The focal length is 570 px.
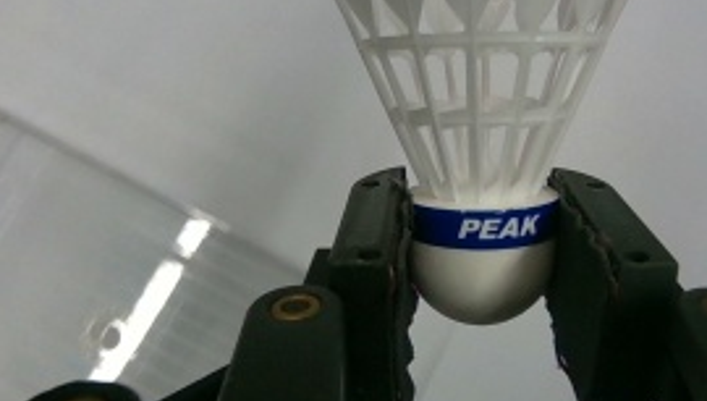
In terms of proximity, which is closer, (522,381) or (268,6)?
(522,381)

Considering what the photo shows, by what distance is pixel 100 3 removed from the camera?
349 millimetres

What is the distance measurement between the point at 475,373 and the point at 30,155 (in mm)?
272

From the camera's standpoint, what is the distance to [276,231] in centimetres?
31.9

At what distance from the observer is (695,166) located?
1.004 feet

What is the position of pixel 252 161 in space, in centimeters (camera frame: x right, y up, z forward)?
(-5.5, 2.2, 32.6)

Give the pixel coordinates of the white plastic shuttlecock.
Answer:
(477, 53)

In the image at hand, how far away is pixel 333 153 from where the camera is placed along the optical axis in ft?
1.061

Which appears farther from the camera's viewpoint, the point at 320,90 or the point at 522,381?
the point at 320,90

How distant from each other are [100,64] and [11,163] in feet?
0.239

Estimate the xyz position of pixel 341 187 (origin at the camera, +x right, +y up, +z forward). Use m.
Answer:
(-0.006, 0.007, 0.320)

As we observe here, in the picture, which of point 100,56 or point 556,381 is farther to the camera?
point 100,56

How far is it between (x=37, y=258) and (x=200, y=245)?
87mm

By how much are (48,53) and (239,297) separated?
0.179 metres

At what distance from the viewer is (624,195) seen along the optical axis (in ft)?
1.006

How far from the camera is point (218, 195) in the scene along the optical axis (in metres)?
0.325

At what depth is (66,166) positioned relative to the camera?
0.335 meters

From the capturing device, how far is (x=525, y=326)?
300mm
